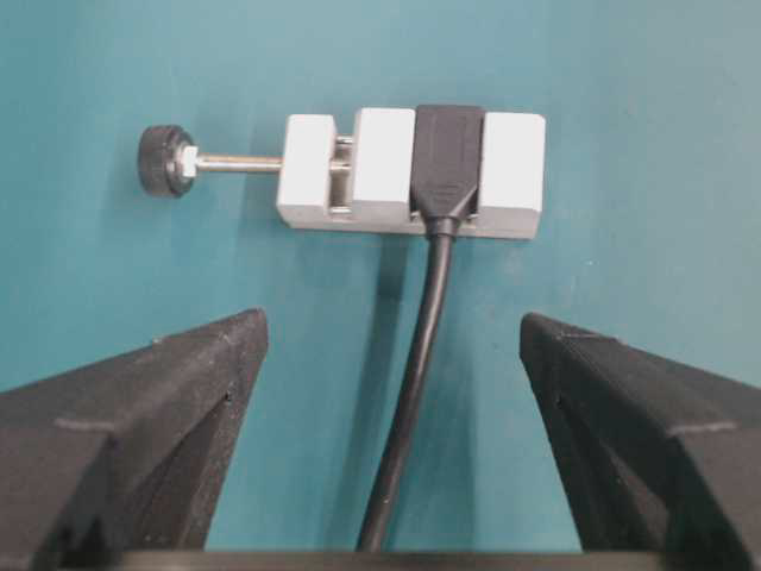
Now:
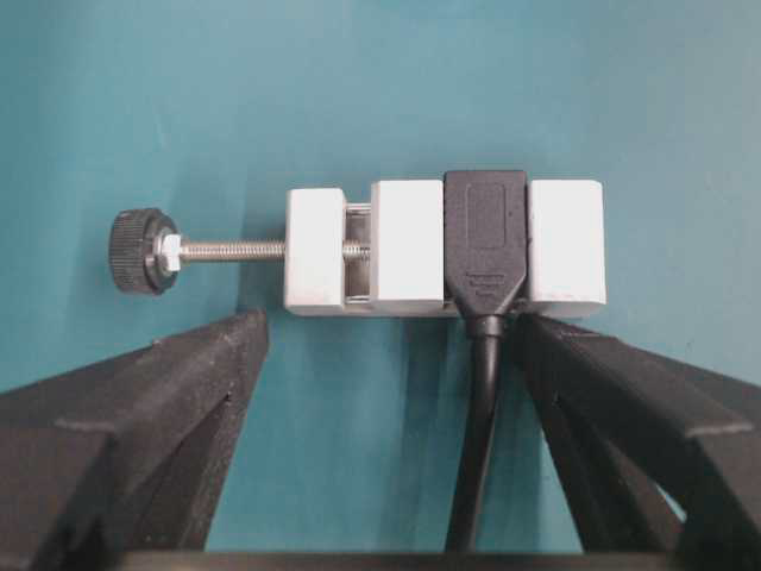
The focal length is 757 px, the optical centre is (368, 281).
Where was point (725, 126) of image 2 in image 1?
[637, 64]
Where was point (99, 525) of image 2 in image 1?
on the gripper
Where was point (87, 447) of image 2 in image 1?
on the gripper
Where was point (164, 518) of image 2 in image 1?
on the gripper
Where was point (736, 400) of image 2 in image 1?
on the gripper
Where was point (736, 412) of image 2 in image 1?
on the gripper
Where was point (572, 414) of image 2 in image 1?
on the gripper
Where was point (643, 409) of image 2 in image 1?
on the gripper
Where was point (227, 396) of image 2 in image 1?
on the gripper
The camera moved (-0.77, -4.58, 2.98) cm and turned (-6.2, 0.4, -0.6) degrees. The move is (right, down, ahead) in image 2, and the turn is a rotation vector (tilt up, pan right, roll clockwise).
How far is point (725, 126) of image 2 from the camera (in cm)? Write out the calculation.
In image 1: (637, 64)
Lens distortion: small
Without the rotation = (637, 64) rotated by (6.2, -0.4, 0.6) degrees = (644, -24)
Disparity in y = -24 - 126 = -150 px
Pixels from centre = -24 - 281 = -305 px
Depth = (focal length * move down - pixels from centre * move ahead) / disparity = (757 * (-4.58) - (-305) * 2.98) / (-150) = (-3467.06 - (-908.9)) / (-150) = -2558.16 / (-150) = 17.1 cm
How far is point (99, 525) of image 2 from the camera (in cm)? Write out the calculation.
In image 1: it moves with the camera, so can't triangulate
Estimated depth ~ 8.9 cm
